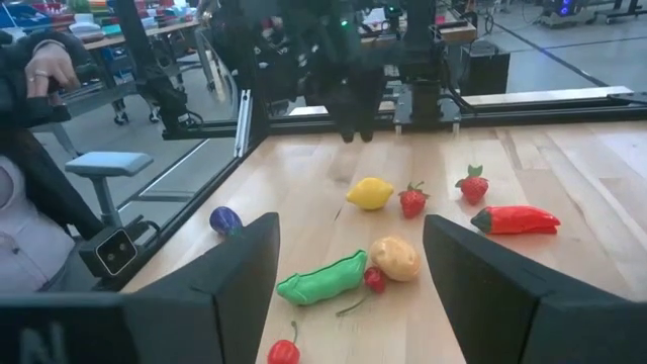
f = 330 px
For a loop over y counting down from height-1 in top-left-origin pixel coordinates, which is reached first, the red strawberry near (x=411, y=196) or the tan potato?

The tan potato.

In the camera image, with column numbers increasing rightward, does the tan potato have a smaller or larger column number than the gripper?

Larger.

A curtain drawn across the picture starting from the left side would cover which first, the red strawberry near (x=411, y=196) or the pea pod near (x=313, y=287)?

The pea pod.

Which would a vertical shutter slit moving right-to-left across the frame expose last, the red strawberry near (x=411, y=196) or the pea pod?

The pea pod.

